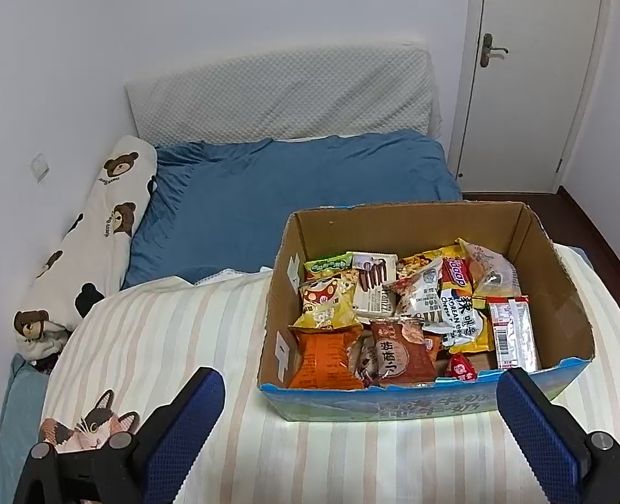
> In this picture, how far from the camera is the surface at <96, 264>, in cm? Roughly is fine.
90
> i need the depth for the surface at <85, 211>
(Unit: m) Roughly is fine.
1.03
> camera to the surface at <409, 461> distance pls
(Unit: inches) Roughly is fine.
11
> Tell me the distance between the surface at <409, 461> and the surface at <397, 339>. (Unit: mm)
130
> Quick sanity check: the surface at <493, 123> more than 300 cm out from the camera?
no
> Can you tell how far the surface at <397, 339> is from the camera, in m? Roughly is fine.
0.32
